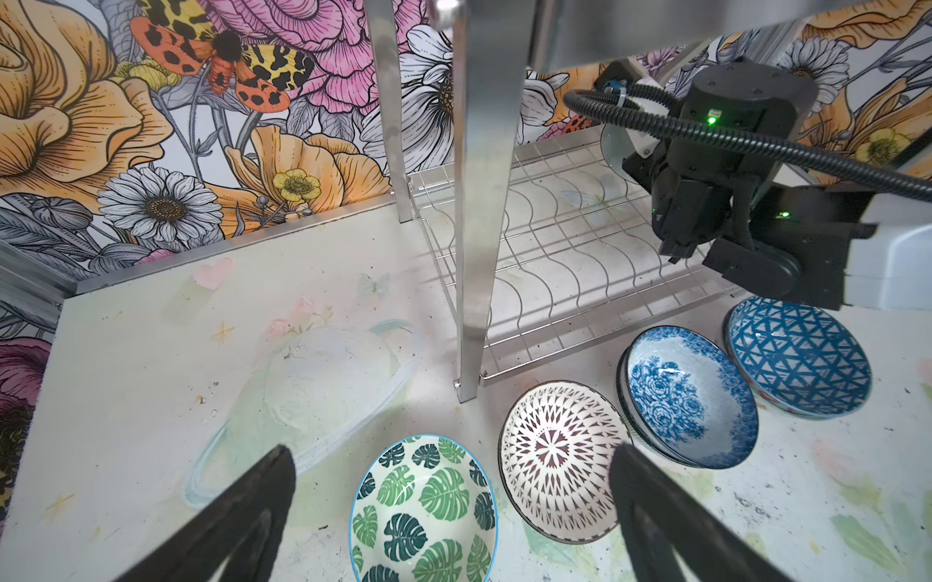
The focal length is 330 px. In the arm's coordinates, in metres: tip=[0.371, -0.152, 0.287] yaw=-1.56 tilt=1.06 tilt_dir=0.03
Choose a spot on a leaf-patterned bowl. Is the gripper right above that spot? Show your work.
Leaf-patterned bowl: at (425, 512)
Where the gripper would land: (457, 501)
Gap right in the picture ≈ -0.031 m
Gap up in the picture ≈ -0.008 m
Picture right, in the arm's axes = (cos(yaw), sin(yaw)) = (cos(-1.56), sin(-1.56)) = (0.011, -1.000)
Picture up, in the arm's axes = (-sin(yaw), cos(yaw)) = (1.000, 0.011)
Move = gap right * picture right + gap up * picture up = -0.031 * (0.011, -1.000) + (-0.008) * (1.000, 0.011) = (-0.008, 0.031) m
New position = tip + move = (0.371, -0.152) + (-0.008, 0.031) = (0.363, -0.121) m
Distance to move = sqrt((-0.008)^2 + 0.031^2) = 0.032 m
Lined up (within 0.02 m)? 0.032 >= 0.02, so no
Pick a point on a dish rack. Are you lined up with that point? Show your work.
Dish rack: at (568, 312)
Where the gripper would land: (457, 501)
Gap right in the picture ≈ 0.143 m
Gap up in the picture ≈ 0.191 m
Picture right, in the arm's axes = (cos(yaw), sin(yaw)) = (cos(-1.56), sin(-1.56)) = (0.011, -1.000)
Picture up, in the arm's axes = (-sin(yaw), cos(yaw)) = (1.000, 0.011)
Move = gap right * picture right + gap up * picture up = 0.143 * (0.011, -1.000) + 0.191 * (1.000, 0.011) = (0.193, -0.141) m
New position = tip + move = (0.371, -0.152) + (0.193, -0.141) = (0.564, -0.293) m
Distance to move = sqrt(0.193^2 + (-0.141)^2) = 0.239 m
Lined up (within 0.02 m)? 0.239 >= 0.02, so no
